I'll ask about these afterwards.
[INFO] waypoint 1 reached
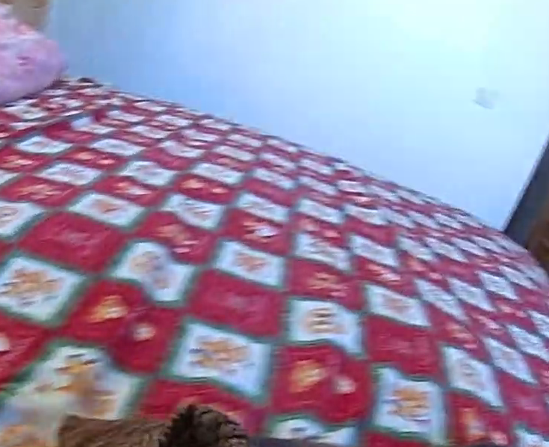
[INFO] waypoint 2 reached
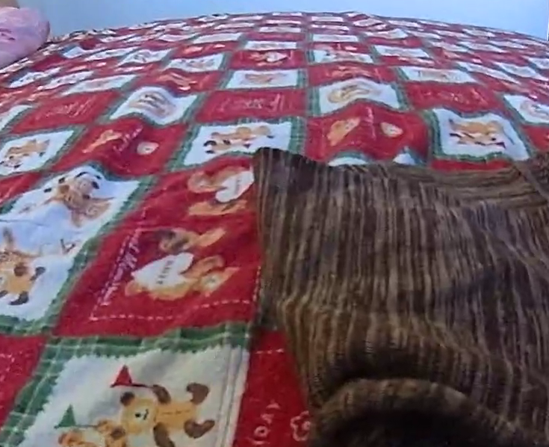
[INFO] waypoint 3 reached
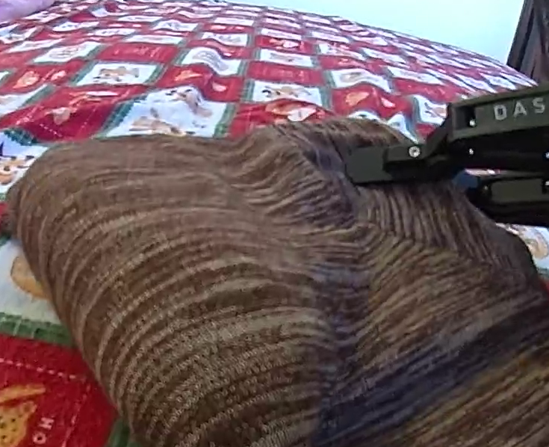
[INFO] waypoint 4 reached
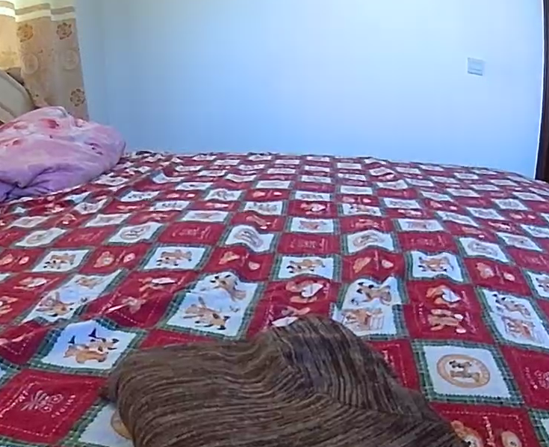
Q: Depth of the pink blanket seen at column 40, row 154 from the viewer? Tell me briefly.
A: About 3.8 feet.
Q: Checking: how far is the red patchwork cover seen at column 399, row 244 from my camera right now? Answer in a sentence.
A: That's 2.3 feet.
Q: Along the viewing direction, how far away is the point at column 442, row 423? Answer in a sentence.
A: It's about 0.8 feet away.
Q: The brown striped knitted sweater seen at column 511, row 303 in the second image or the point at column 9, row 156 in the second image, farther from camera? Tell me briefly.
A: the point at column 9, row 156 in the second image
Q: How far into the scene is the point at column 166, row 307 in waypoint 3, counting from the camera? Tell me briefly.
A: About 0.3 feet.
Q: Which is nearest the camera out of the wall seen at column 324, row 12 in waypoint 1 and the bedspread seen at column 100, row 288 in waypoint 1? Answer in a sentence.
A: The closer one is the bedspread.
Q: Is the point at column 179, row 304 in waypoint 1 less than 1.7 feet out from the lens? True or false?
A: true
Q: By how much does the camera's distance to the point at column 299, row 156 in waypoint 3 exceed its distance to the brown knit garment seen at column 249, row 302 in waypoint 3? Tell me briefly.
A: Approximately 0.3 feet.
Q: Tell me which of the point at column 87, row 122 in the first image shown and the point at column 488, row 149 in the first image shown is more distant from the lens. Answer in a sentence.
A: That's the point at column 488, row 149 in the first image shown.
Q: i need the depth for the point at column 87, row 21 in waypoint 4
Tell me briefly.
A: Roughly 7.5 feet.
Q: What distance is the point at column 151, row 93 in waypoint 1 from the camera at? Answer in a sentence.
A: I'd say 7.1 feet.
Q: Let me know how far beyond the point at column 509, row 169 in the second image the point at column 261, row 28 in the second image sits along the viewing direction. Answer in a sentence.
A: That's about 2.0 feet.
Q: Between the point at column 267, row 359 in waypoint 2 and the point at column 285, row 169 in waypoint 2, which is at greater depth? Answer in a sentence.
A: The point at column 285, row 169 in waypoint 2 is farther.
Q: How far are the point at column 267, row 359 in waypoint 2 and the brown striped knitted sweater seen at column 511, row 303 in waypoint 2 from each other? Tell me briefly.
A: Just about 0.3 feet.
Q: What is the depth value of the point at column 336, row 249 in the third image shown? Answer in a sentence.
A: Its depth is about 0.5 feet.
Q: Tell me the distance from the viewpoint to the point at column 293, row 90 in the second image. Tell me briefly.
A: 1.4 feet from the camera.
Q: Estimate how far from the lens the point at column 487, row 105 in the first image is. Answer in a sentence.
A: The point at column 487, row 105 in the first image sits about 6.9 feet away.
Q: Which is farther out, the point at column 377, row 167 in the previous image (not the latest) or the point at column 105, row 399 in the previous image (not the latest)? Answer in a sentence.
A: That's the point at column 377, row 167 in the previous image (not the latest).
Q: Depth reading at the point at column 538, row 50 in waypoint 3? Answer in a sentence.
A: That's 6.7 feet.
